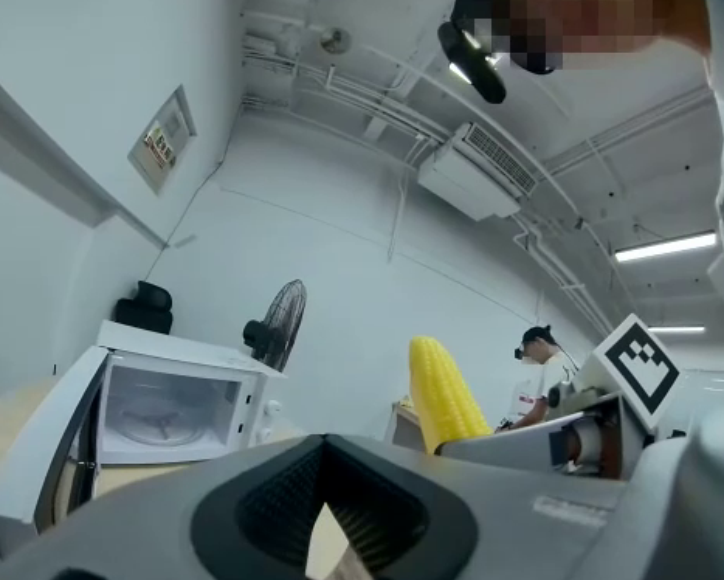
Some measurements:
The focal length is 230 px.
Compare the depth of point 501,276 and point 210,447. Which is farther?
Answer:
point 501,276
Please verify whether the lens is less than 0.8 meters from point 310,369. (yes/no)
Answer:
no
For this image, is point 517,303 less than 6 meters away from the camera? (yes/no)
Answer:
yes
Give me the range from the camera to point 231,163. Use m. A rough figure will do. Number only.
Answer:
1.7
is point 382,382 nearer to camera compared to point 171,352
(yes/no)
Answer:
no
